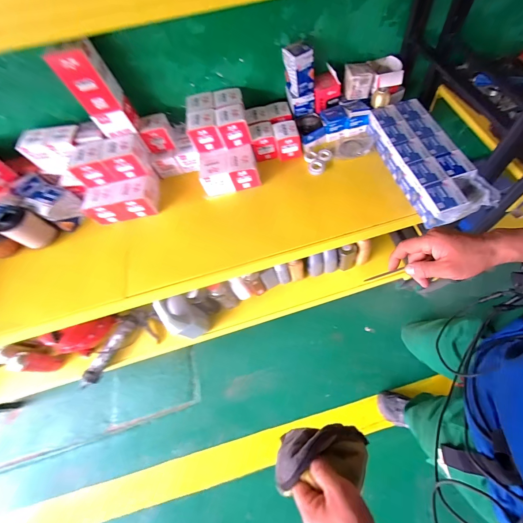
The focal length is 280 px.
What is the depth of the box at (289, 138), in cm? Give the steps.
Endpoints: (283, 121), (291, 159)
Actual size ≈ 12.7 cm
Apparent size = √((291 - 283)² + (159 - 121)²) = 39 px
Depth = focal length · actual size / apparent size = 280 · 12.7 / 39 = 91.2 cm
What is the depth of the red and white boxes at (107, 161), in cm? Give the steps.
Endpoints: (68, 168), (149, 154)
Actual size ≈ 23.3 cm
Apparent size = √((149 - 68)² + (168 - 154)²) = 82 px
Depth = focal length · actual size / apparent size = 280 · 23.3 / 82 = 79.6 cm
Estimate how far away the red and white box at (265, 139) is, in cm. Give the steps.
Endpoints: (259, 122), (266, 160)
Actual size ≈ 12.4 cm
Apparent size = √((266 - 259)² + (160 - 122)²) = 39 px
Depth = focal length · actual size / apparent size = 280 · 12.4 / 39 = 89.0 cm
